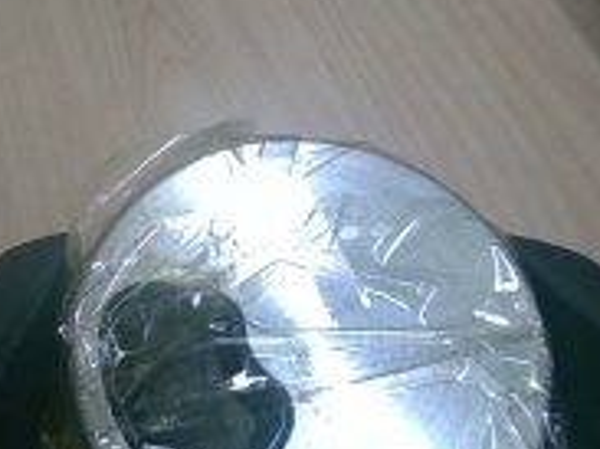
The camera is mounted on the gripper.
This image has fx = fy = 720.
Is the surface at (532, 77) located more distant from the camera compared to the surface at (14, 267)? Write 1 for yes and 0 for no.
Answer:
1
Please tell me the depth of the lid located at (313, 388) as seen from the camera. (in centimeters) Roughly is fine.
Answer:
Looks like 8 centimeters.
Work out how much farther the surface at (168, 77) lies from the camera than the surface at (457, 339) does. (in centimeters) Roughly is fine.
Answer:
23 centimeters, approximately.
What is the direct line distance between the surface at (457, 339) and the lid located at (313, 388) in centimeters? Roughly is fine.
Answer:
Straight line: 2 centimeters.
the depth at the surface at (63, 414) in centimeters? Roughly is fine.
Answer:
The surface at (63, 414) sits about 8 centimeters away.
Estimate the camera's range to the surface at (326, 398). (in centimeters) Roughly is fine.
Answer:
Around 8 centimeters.
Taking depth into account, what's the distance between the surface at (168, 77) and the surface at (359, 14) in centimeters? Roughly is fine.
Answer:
Just about 10 centimeters.
